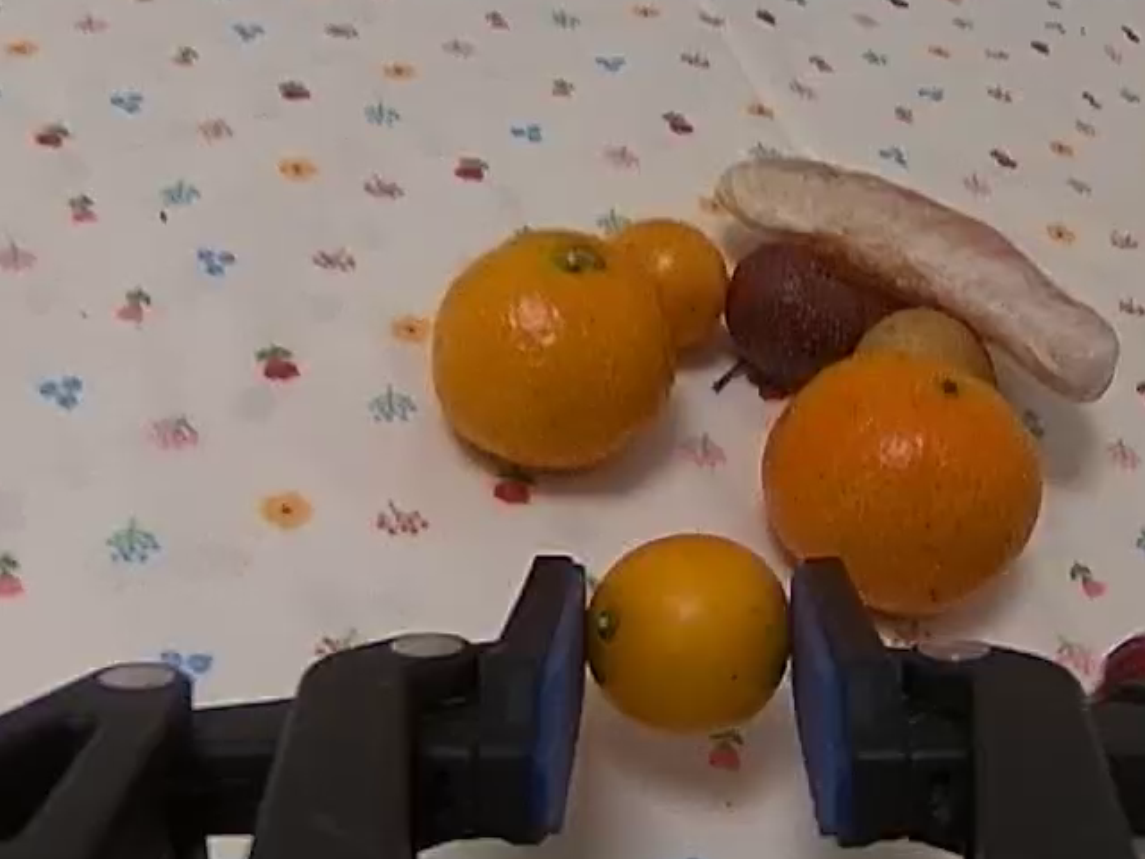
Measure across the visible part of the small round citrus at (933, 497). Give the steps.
Real span ≈ 4.2 cm
Edges: (789, 403), (1018, 552)
Span in the image = √((1018 - 789)² + (552 - 403)²) = 273 px
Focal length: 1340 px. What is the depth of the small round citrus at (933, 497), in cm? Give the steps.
Depth = focal length · real span / span in the image = 1340 · 4.2 / 273 = 20.6 cm
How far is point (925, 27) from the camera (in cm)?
39.2
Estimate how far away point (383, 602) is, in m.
0.185
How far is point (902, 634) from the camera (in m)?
0.204
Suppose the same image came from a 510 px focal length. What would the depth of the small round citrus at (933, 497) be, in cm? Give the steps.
Depth = focal length · real span / span in the image = 510 · 4.2 / 273 = 7.8 cm
